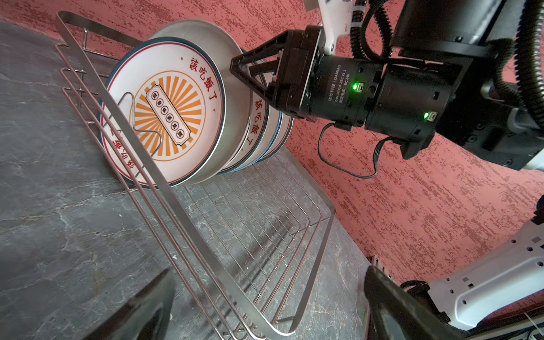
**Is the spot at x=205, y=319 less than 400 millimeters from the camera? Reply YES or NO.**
YES

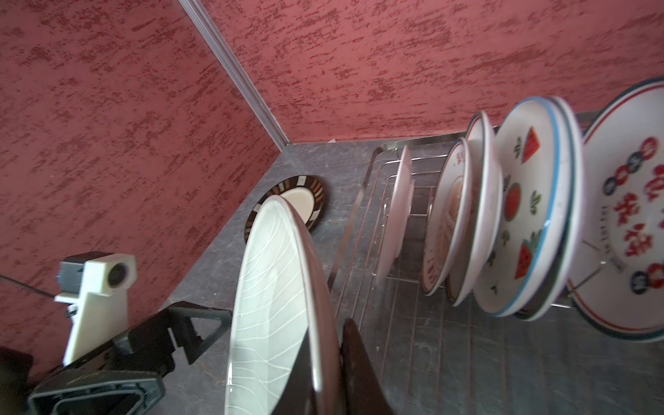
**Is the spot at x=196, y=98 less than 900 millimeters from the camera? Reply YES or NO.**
YES

